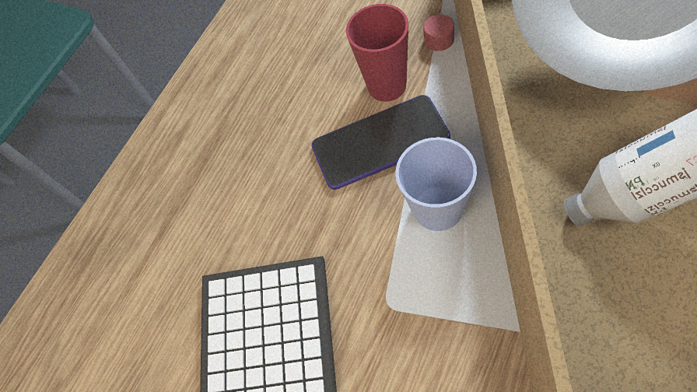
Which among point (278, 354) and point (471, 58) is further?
point (471, 58)

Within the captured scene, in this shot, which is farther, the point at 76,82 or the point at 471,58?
the point at 76,82

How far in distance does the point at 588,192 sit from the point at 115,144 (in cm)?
165.8

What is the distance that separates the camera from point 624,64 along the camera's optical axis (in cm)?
54.2

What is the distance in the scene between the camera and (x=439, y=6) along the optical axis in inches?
28.82

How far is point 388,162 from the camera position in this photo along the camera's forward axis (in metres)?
0.627

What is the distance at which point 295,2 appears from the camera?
2.556 feet

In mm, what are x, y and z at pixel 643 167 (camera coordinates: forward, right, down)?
(484, 251, -24)

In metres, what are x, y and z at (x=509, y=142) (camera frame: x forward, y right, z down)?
(0.488, 0.138, -0.046)

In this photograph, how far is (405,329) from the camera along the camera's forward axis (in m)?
0.550

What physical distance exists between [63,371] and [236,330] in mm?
192

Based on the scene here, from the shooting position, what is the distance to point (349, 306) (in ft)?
1.870

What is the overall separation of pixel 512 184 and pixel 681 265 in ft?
0.656

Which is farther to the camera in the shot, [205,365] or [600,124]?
[600,124]

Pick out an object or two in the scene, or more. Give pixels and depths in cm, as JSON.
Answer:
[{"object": "cylinder", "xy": [439, 33], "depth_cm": 67.7}, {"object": "bottle", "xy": [642, 176], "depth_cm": 48.5}, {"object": "phone", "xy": [376, 141], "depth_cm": 64.3}, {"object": "cup", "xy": [436, 181], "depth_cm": 60.1}]

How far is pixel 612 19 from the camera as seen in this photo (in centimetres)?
55.9

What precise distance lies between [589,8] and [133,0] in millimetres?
1995

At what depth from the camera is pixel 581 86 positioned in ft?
2.093
